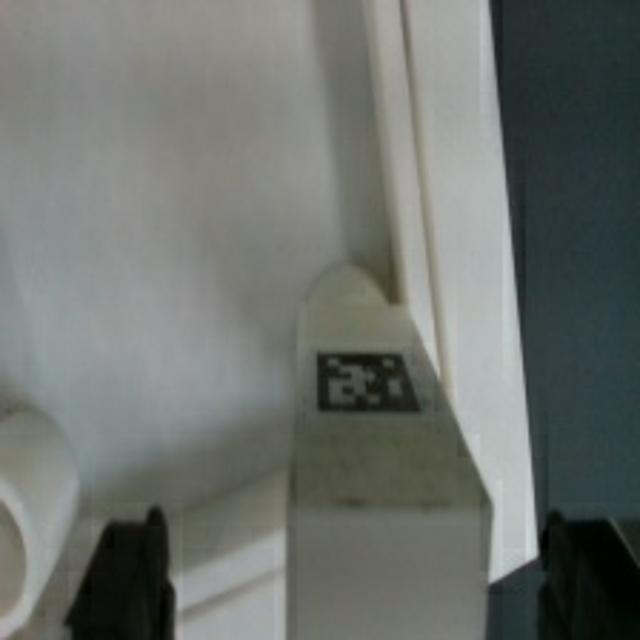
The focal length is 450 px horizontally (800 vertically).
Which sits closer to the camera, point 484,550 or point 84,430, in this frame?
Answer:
point 484,550
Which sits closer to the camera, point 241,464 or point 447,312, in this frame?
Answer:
point 447,312
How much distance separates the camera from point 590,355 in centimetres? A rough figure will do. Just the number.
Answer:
16
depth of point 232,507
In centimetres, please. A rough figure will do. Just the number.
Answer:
15
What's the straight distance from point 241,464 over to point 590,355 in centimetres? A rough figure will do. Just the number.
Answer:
13
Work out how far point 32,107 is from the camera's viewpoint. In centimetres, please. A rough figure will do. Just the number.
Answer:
14
